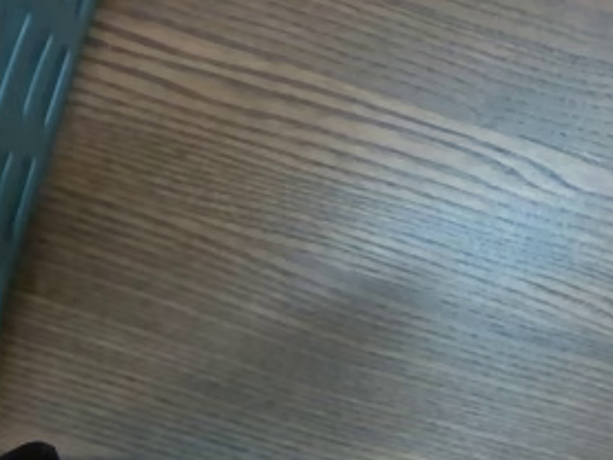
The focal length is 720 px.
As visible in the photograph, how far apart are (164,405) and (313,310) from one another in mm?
68

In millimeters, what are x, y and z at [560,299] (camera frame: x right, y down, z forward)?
(105, 29, 284)

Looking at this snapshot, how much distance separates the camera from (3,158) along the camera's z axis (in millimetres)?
221

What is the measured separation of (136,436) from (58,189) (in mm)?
100

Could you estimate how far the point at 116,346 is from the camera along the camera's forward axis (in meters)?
0.29

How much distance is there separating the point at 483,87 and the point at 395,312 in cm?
9.9

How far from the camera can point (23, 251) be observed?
296 mm

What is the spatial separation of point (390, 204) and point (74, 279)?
12.5 cm

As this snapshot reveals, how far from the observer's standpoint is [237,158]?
11.47 inches

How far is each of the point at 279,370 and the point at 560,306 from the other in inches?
4.59

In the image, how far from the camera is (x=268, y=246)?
0.953 feet

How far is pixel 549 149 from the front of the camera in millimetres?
284

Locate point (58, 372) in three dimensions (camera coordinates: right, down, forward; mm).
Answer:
(-93, 55, 295)

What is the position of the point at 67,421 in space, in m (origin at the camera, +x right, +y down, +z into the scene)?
(-0.090, 0.074, 0.294)

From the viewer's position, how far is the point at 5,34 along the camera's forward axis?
19.4 centimetres

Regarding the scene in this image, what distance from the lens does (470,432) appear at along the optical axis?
0.936 feet

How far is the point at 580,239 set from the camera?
283 mm
